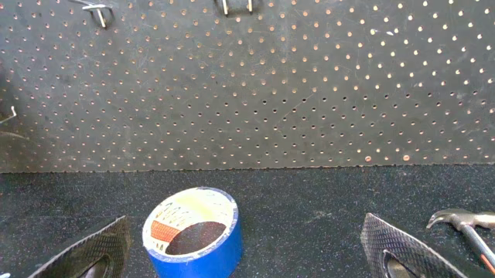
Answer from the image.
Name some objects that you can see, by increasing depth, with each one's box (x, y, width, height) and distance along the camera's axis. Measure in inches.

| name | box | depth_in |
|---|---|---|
| blue tape roll | [143, 187, 99, 91] | 8.7 |
| claw hammer | [426, 208, 69, 66] | 9.8 |

